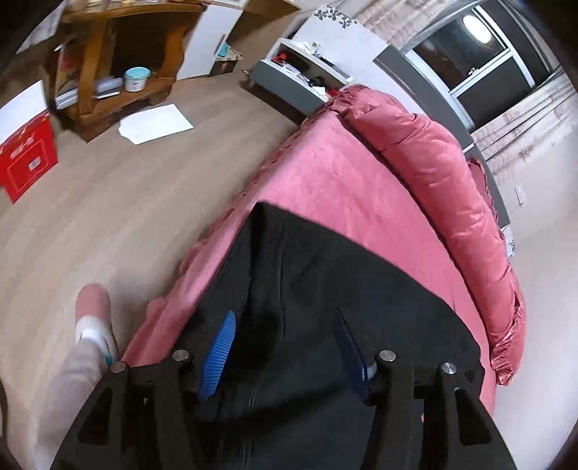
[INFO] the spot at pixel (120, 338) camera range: 44.8 cm
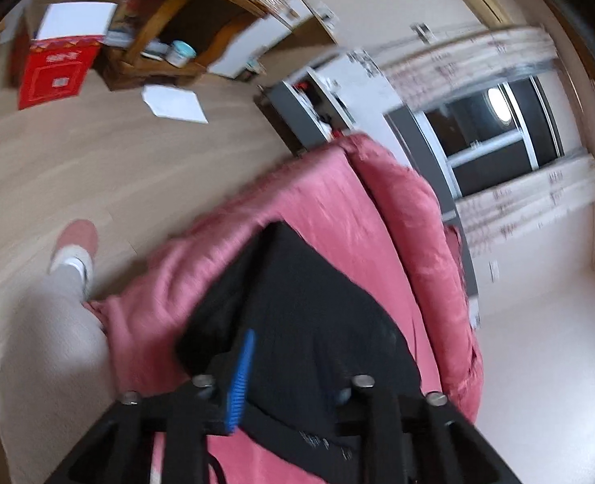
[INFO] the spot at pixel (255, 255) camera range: 24.2 cm
